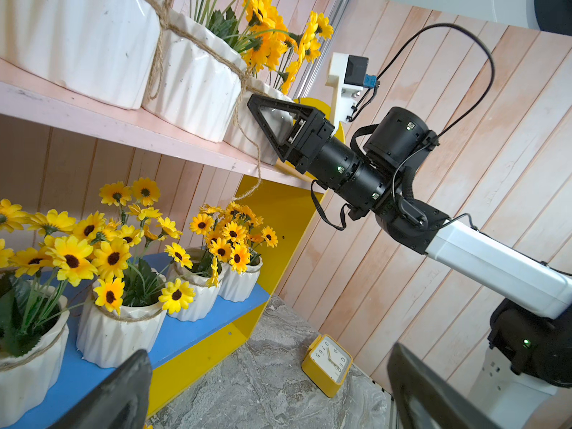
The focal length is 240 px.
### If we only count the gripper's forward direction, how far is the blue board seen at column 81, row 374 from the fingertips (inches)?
3.9 in.

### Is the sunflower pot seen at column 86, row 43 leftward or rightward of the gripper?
Left.

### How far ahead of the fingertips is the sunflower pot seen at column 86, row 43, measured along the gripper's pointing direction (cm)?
9.9 cm.

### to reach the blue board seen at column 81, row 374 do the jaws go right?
No.

